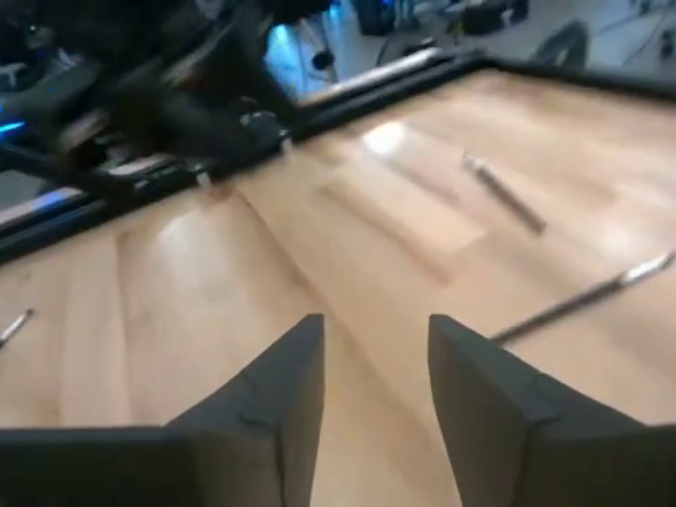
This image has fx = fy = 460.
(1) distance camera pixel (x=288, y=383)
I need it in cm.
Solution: 7.0 centimeters.
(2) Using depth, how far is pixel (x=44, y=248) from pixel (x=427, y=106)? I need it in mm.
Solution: Close to 467 millimeters.
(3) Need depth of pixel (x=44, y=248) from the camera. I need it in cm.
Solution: Depth: 48.7 centimeters.
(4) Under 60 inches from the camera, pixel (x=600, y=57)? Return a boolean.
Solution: False
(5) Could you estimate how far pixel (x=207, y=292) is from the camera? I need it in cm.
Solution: It's roughly 35.6 centimeters from the lens.
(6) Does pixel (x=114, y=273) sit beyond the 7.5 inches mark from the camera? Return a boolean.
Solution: True
